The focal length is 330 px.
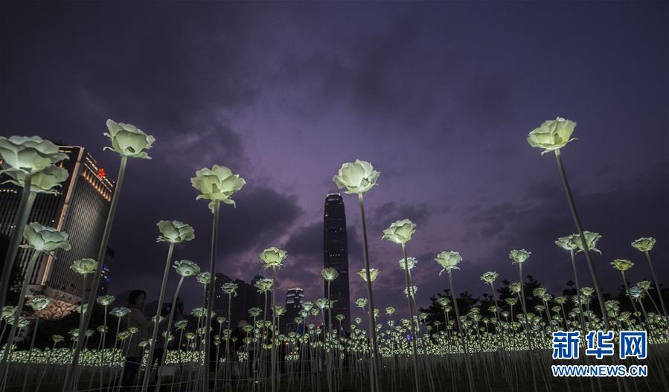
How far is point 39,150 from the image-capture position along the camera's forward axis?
269 centimetres

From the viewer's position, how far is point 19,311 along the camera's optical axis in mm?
3070

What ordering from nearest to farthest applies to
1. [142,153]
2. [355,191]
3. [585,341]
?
1. [142,153]
2. [355,191]
3. [585,341]

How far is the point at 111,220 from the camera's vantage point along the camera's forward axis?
299 centimetres

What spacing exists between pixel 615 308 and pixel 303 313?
37.6 feet

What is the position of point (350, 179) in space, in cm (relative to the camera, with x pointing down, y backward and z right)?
(-21, -427, 20)

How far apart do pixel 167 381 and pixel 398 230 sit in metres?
14.9

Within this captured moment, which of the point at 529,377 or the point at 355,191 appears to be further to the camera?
the point at 529,377

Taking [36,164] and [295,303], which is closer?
[36,164]

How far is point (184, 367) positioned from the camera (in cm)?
2050

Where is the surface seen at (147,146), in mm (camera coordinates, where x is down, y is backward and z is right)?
(-511, -3426, -1945)

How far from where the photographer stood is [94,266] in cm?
592

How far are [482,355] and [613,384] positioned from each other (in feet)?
18.7

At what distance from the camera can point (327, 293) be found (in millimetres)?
7574

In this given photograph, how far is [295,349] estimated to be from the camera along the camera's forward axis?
54.1 ft

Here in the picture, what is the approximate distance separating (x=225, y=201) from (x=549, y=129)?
409cm

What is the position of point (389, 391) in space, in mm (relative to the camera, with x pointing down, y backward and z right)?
(6632, -11148, 1866)

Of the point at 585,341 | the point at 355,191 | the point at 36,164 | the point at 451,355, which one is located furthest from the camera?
the point at 451,355

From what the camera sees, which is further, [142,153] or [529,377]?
[529,377]

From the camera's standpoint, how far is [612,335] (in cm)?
396

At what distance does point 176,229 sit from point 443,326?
46.6m

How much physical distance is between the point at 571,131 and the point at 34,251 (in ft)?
21.7

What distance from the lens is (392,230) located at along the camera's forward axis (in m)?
5.07
